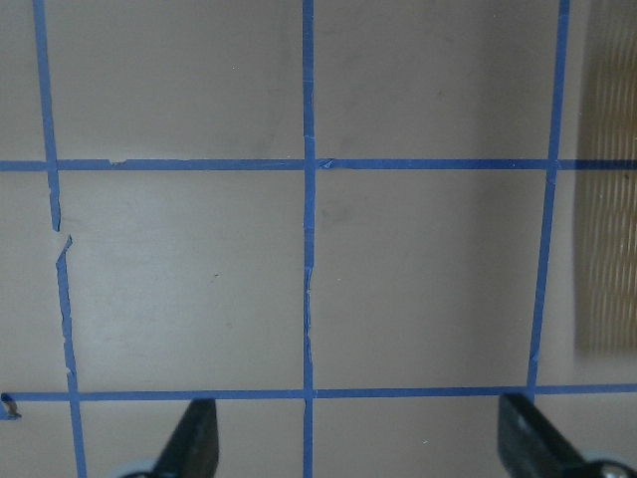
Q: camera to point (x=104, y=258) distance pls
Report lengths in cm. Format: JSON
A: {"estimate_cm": 45.8}
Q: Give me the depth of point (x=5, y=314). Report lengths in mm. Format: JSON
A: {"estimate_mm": 466}
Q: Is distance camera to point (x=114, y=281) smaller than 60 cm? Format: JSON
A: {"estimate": true}
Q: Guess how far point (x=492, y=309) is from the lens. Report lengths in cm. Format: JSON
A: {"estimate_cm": 47.9}
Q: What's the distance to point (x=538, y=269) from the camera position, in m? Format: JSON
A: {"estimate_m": 0.472}
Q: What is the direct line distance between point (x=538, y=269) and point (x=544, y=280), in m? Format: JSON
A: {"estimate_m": 0.014}
